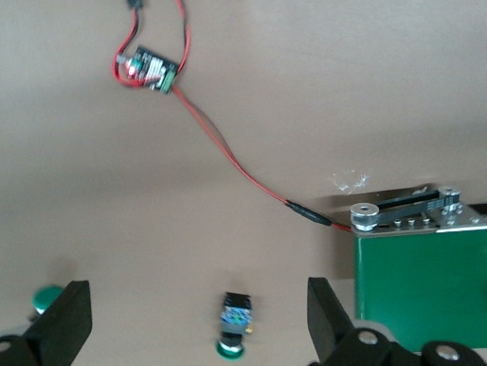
how far in front of the tool tip is the small circuit board seen at (x=149, y=67), along the approach
I need it in centimeters. -> About 23.9 cm along the axis.
Which way is the small circuit board seen at (x=149, y=67) from the gripper, left or right? -> From what I can see, left.
by how far is the small circuit board seen at (x=149, y=67) above or below the gripper axis in the wrist cam image
I need it in centimeters. -> I'd say 12.7 cm up.
